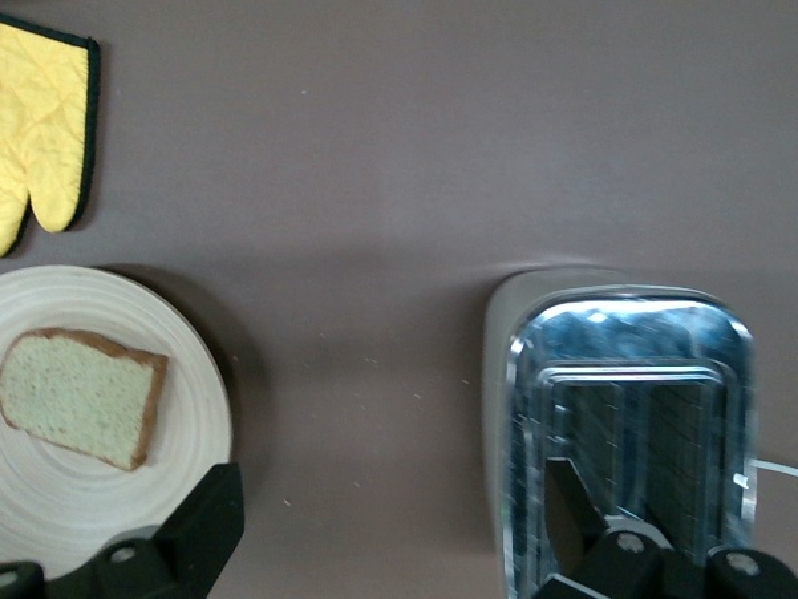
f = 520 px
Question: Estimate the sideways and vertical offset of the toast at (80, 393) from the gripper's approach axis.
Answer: Left: 31.1 cm and down: 8.0 cm.

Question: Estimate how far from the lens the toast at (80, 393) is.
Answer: 47.6 cm.

